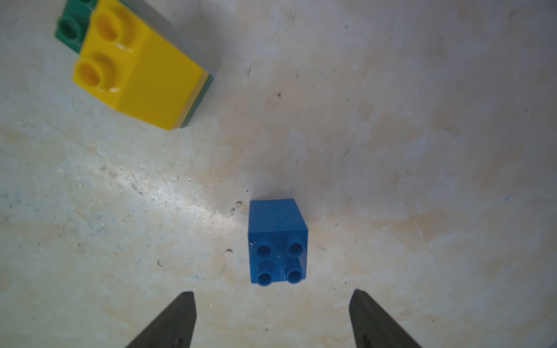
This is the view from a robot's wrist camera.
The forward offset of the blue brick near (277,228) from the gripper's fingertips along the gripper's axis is 1.7 cm.
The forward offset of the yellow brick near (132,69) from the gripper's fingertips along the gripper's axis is 2.2 cm.
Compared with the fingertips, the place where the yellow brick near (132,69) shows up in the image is higher.
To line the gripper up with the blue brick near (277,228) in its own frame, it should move 0.1 cm right and 2.3 cm up.
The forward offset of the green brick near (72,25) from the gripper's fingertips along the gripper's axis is 4.4 cm.
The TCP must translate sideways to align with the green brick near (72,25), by 9.2 cm left.
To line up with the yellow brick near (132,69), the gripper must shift left.
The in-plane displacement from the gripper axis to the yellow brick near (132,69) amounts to 5.6 cm left and 9.0 cm up.
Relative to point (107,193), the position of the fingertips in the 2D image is lower.
